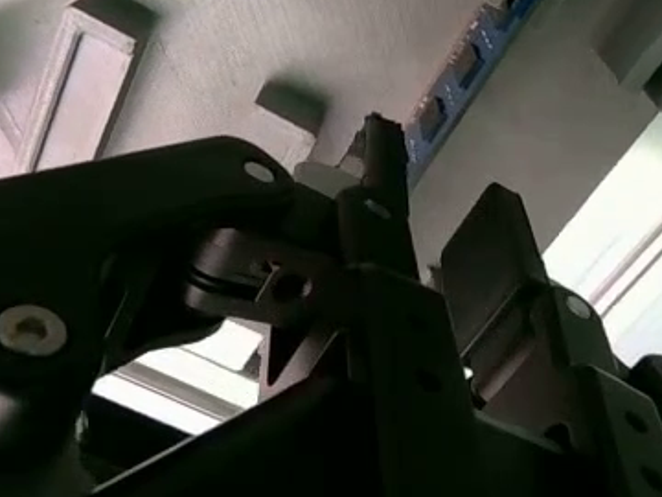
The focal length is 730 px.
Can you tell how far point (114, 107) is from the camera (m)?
Around 0.186 m.
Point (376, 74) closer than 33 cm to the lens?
Yes
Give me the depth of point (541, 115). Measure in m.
0.182 m from the camera.
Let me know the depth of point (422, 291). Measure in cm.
Looks like 10.1 cm.
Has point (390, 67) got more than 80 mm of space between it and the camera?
Yes
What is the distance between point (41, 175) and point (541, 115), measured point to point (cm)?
Just about 12.8 cm.
